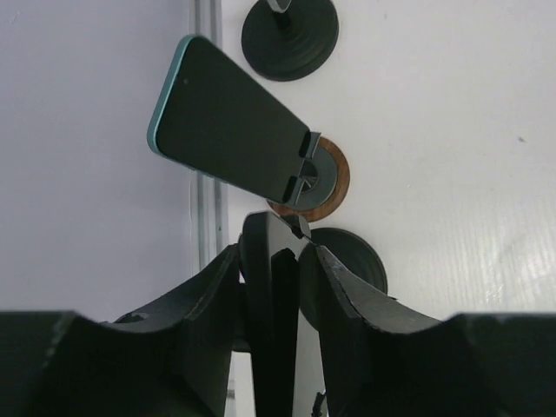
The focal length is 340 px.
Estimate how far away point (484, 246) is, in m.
0.30
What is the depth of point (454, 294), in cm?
30.5
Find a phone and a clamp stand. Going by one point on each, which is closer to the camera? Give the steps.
Phone: pixel (217, 123), depth ≈ 20.6 cm
Clamp stand: pixel (288, 41), depth ≈ 37.0 cm
Depths: 20.6 < 37.0
Closer: phone
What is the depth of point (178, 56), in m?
0.18
